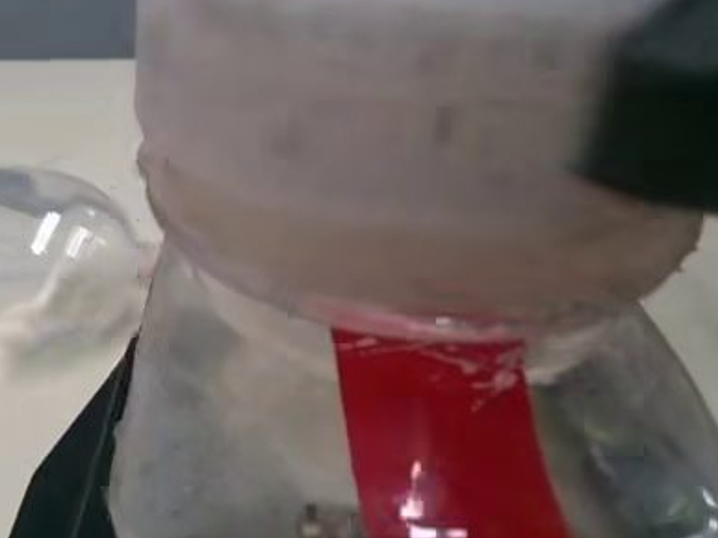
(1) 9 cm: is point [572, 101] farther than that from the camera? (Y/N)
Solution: N
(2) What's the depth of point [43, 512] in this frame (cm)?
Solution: 6.2 cm
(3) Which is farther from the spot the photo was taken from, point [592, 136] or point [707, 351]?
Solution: point [707, 351]
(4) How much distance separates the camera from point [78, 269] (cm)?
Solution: 25.9 cm
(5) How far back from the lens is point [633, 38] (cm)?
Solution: 6.3 cm
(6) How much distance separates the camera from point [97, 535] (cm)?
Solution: 6.0 cm
